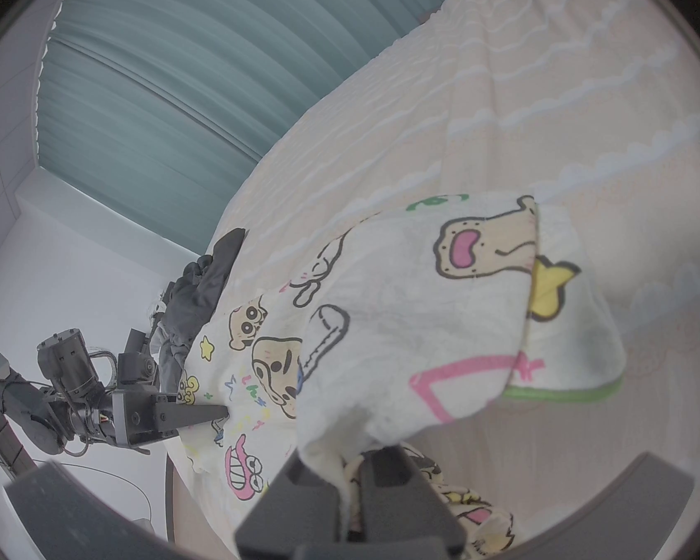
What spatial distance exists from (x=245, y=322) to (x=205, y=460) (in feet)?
0.609

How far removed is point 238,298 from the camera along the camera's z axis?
0.331 metres

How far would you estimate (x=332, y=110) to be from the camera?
1.759ft

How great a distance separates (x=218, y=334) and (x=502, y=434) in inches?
9.46

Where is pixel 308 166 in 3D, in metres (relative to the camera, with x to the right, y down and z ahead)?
(-0.079, -0.220, 0.385)

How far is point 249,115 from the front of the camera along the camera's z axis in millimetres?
1160

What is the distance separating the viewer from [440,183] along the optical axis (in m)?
0.141

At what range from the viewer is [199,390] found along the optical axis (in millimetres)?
171

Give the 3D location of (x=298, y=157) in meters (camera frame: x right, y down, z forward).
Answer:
(-0.130, -0.314, 0.498)

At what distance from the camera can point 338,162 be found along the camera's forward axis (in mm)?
289

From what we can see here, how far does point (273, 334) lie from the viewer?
0.137 meters

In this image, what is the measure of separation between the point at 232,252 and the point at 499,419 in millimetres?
524

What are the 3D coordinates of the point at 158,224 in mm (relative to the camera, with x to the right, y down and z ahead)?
(-2080, -642, 1814)

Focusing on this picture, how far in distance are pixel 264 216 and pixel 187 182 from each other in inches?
69.88

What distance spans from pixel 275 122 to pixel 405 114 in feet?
4.748

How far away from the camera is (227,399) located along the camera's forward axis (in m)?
0.195

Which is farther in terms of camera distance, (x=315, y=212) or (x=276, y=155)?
(x=276, y=155)

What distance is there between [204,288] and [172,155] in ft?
5.516

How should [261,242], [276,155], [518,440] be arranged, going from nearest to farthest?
1. [518,440]
2. [261,242]
3. [276,155]

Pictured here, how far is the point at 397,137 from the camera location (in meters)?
0.213

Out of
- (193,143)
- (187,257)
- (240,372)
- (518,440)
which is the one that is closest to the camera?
(518,440)

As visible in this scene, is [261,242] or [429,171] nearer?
[429,171]

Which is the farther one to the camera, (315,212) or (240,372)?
(315,212)
